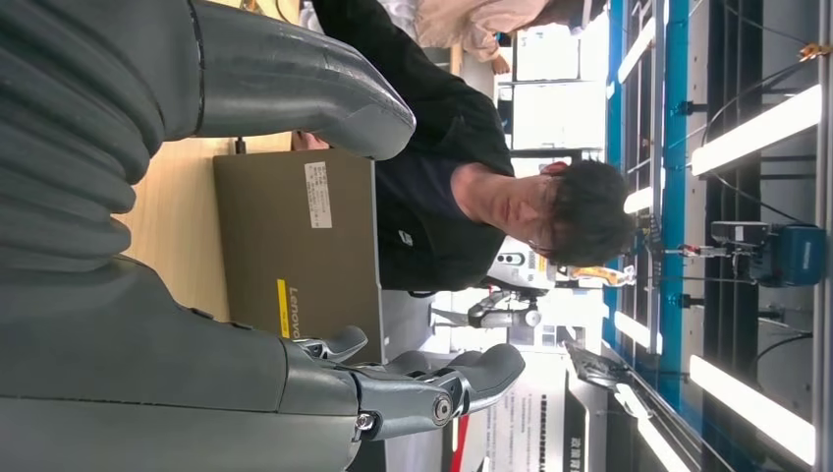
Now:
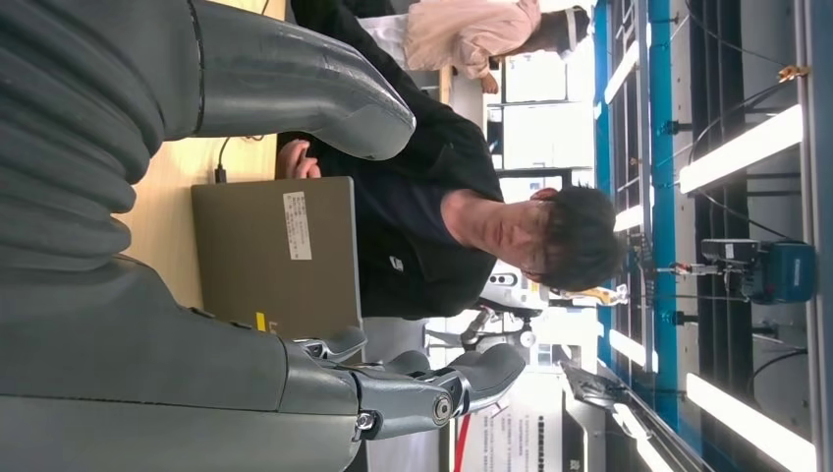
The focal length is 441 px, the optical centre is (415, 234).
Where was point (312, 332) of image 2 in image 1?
[331, 299]
